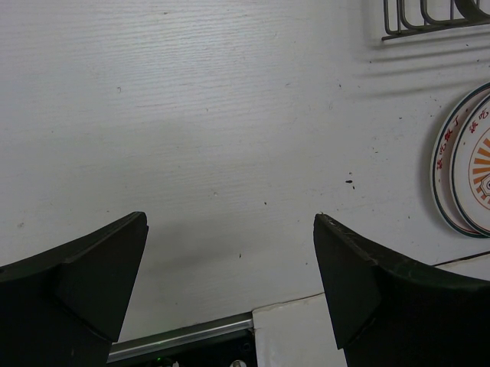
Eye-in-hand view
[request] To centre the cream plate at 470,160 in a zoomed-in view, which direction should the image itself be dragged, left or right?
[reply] left
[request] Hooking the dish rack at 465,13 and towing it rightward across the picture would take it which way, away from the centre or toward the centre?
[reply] away from the centre
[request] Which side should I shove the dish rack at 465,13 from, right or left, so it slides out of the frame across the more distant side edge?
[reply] right
